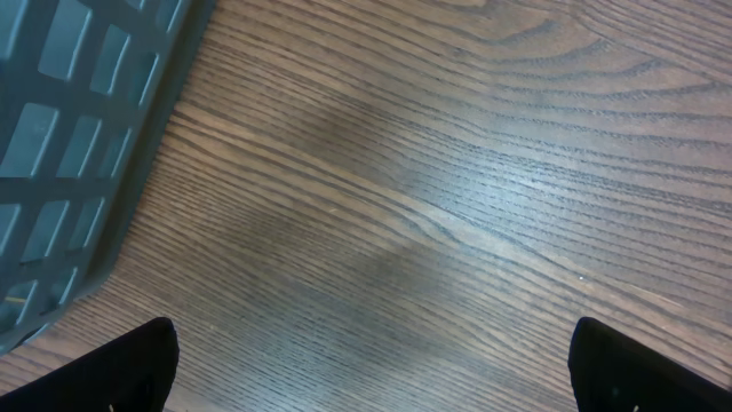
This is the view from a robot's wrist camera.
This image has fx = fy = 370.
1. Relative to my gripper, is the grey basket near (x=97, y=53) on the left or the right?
Left
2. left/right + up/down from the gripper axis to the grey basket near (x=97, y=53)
Left by 100 mm; up by 63 mm
